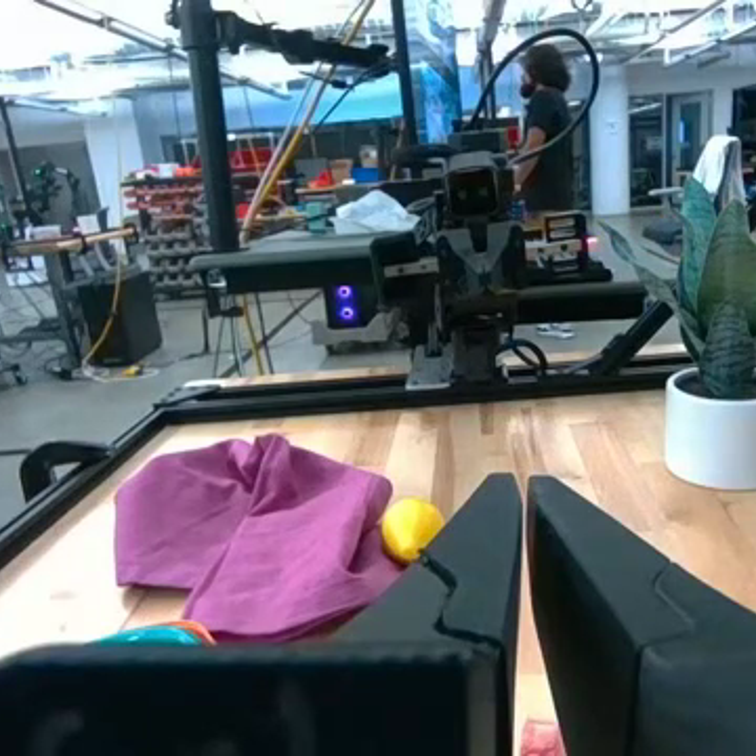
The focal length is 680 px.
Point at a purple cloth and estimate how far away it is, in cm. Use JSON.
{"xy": [246, 515], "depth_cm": 50.3}
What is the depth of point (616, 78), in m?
4.465
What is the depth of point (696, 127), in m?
4.570
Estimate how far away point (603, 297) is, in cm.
99.7
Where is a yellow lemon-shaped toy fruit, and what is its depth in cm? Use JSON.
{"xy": [414, 521], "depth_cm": 42.7}
